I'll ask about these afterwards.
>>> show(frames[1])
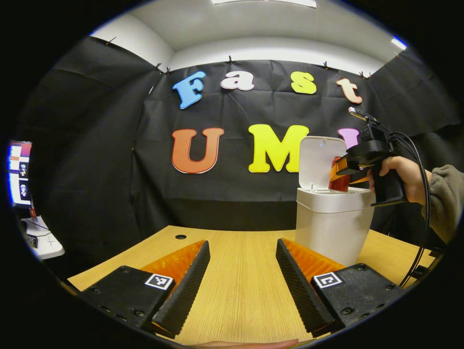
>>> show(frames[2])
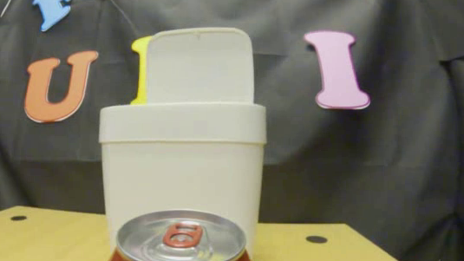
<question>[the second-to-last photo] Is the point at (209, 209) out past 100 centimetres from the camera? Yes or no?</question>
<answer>No</answer>
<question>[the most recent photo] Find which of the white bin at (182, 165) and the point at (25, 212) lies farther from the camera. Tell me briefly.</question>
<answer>The point at (25, 212), it's more distant.</answer>
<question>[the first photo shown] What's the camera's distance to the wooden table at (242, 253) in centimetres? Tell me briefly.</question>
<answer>It's 45.8 centimetres away.</answer>
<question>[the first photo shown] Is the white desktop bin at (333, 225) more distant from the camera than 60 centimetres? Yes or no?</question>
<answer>No</answer>
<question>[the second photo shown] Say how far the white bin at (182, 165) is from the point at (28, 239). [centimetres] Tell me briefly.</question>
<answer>approx 52.5 centimetres</answer>
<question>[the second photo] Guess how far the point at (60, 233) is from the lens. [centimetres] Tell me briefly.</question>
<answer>I'd estimate 55.0 centimetres.</answer>
